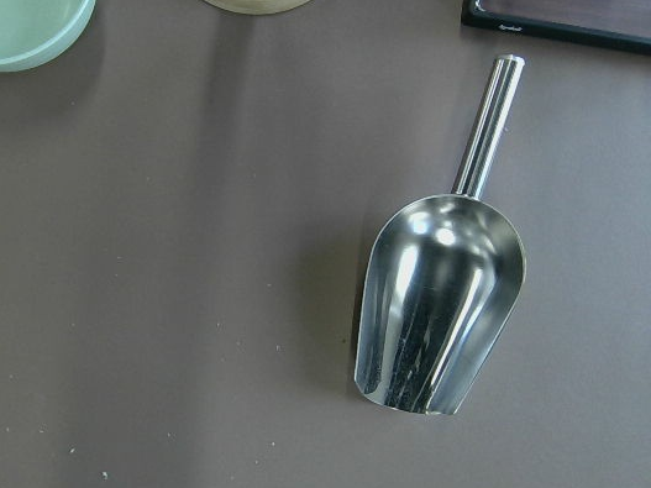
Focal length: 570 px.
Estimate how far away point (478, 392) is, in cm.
38.8
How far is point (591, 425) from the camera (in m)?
0.387
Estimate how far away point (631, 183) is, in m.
0.407
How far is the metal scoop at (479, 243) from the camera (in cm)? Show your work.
Real size: about 8.3 cm
Edge pixels: (402, 209), (523, 263)
Apparent size = sqrt((523 - 402)^2 + (263 - 209)^2) = 133 px
Depth = focal length * real size / apparent size = 570 * 8.3 / 133 = 35.6 cm
